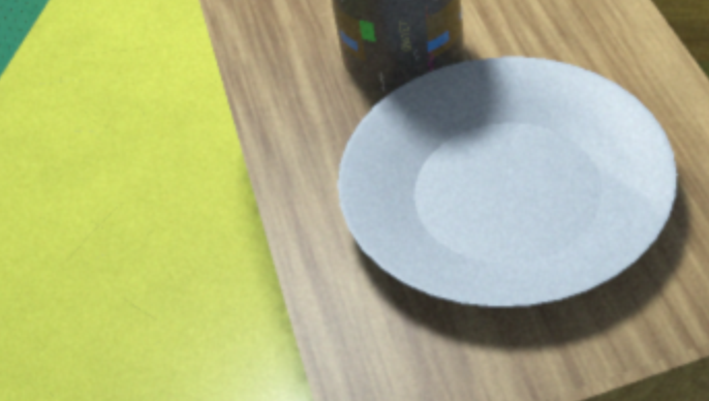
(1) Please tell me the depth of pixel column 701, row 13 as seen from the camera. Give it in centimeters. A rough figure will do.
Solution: approx. 96 centimetres
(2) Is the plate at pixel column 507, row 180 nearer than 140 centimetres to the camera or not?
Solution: yep
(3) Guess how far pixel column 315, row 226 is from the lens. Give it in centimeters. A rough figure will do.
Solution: approx. 64 centimetres
